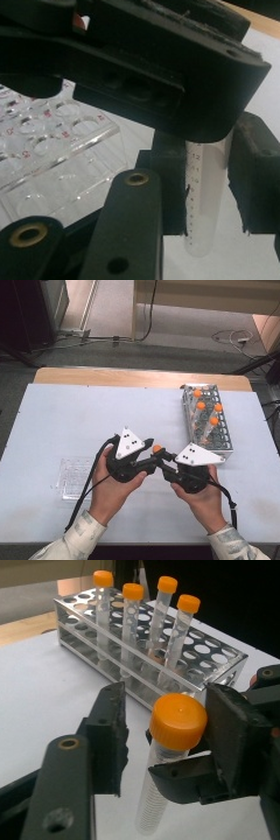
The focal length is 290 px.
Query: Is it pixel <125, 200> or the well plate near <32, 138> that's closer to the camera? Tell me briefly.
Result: Going with pixel <125, 200>.
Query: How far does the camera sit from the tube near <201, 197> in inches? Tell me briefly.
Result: Maybe 3.8 inches.
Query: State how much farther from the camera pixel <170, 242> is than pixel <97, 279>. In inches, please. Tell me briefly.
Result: The gap is 5.9 inches.
